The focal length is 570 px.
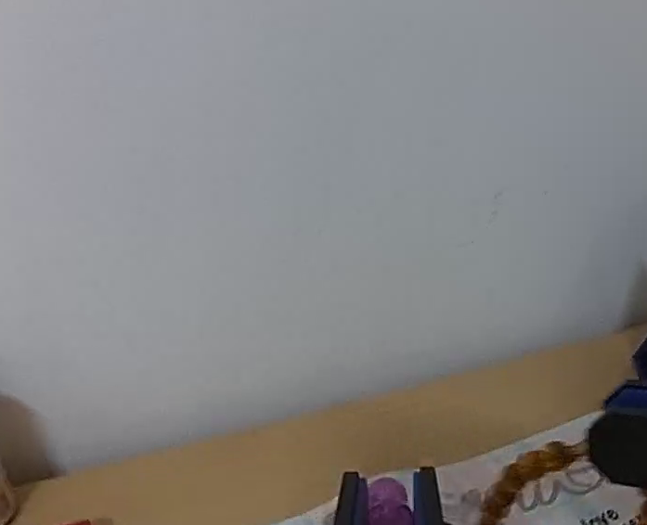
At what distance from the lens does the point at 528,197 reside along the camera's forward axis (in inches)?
15.50

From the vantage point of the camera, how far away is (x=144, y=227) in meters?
0.29

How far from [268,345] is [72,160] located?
164 millimetres

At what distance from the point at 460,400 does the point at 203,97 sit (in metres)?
0.27

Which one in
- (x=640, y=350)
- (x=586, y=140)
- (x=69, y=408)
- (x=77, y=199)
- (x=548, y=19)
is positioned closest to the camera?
(x=77, y=199)

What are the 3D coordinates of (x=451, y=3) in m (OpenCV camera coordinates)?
(0.070, -0.156, 0.309)

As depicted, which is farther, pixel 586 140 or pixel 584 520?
pixel 586 140

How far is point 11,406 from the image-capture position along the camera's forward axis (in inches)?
11.34

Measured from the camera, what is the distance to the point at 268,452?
13.10 inches

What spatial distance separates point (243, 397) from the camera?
0.36 meters

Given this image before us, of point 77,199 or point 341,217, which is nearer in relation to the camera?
point 77,199

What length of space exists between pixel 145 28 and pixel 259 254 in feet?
0.47

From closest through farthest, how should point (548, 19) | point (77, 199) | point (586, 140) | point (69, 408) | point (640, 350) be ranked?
point (77, 199) < point (69, 408) < point (548, 19) < point (586, 140) < point (640, 350)

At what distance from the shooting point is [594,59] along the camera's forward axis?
1.208 feet

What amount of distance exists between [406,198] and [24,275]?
0.23m

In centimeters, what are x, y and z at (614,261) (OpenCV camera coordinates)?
(26.0, -0.8, 46.7)

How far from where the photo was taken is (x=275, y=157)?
0.31m

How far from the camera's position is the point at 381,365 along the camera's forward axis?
0.40m

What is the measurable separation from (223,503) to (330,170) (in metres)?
0.20

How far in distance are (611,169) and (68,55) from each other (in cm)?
39.4

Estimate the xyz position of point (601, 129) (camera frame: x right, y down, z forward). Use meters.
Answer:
(0.209, -0.110, 0.397)

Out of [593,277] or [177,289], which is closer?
[177,289]

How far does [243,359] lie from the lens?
0.35 m
